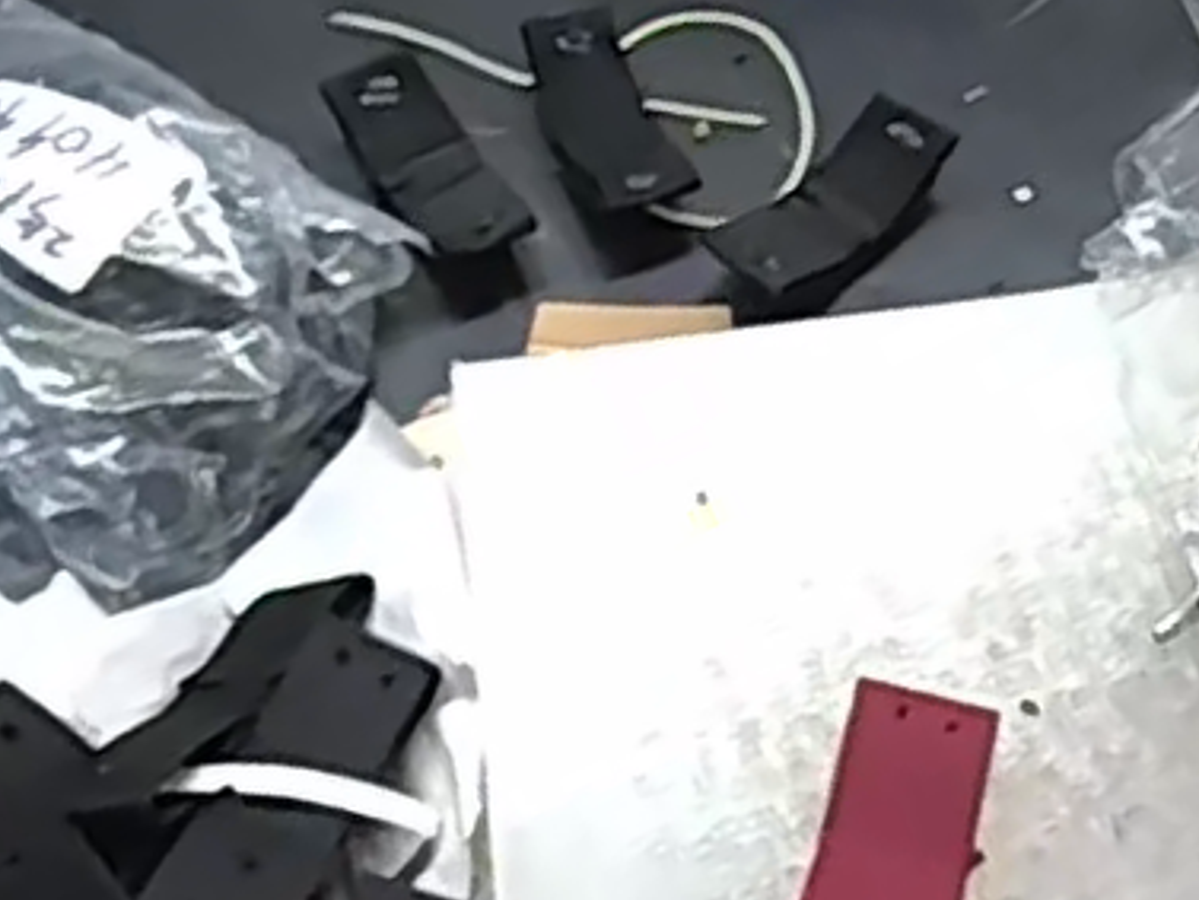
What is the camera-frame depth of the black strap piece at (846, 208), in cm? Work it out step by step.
Opposite edges: (730, 310), (953, 130)
Real size across the line of sight ≈ 6.8 cm
Size in pixels = √((953 - 730)² + (310 - 130)²) = 287 px
Focal length ≈ 1900 px
Depth = focal length · real size / size in pixels = 1900 · 6.8 / 287 = 45.0 cm
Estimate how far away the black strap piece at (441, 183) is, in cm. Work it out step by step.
Opposite edges: (354, 65), (514, 297)
Real size across the line of sight ≈ 6.8 cm
Size in pixels = √((514 - 354)² + (297 - 65)²) = 282 px
Depth = focal length · real size / size in pixels = 1900 · 6.8 / 282 = 45.8 cm
